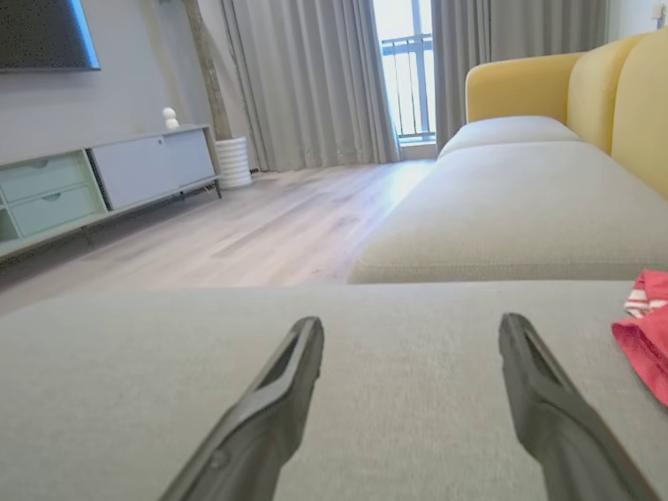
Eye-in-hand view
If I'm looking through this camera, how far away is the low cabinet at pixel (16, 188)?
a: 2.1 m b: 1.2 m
a
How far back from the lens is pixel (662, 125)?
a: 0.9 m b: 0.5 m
a
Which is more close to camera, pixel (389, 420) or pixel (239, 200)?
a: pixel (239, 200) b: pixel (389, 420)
b
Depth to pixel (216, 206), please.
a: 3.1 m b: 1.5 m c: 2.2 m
a
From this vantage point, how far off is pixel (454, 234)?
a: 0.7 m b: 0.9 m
a
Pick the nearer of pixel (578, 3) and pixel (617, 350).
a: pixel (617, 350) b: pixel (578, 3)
a
